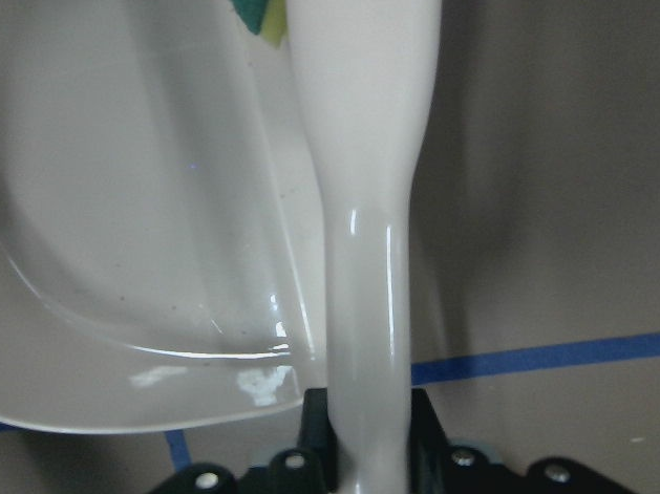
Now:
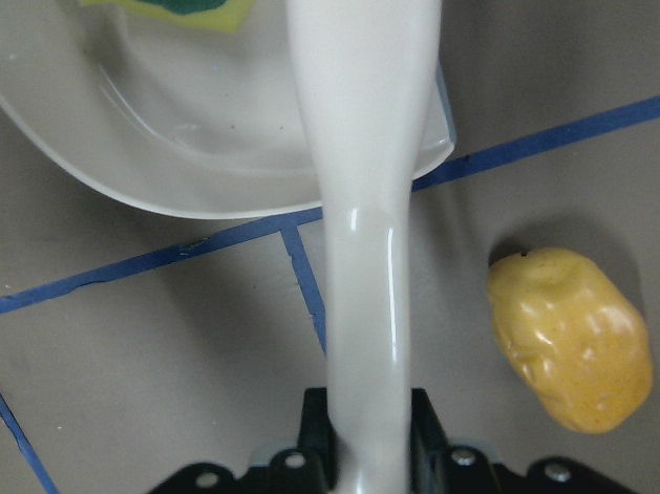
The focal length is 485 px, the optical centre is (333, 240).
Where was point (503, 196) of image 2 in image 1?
hidden
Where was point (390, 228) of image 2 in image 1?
moved
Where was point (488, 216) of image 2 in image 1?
hidden
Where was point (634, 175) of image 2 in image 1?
[561, 423]
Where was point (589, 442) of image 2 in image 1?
out of view
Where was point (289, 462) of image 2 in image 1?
on the gripper
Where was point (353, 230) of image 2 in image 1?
moved
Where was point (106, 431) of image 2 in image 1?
out of view
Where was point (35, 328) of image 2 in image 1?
out of view
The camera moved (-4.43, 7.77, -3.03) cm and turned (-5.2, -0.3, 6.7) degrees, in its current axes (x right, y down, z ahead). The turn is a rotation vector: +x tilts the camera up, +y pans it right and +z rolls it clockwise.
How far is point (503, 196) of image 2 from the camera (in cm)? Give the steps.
In image 1: hidden, so can't triangulate
Depth by eye ≈ 24.7 cm
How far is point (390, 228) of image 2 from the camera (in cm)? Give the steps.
In image 1: it moved, so can't triangulate
Depth by eye ≈ 12.5 cm
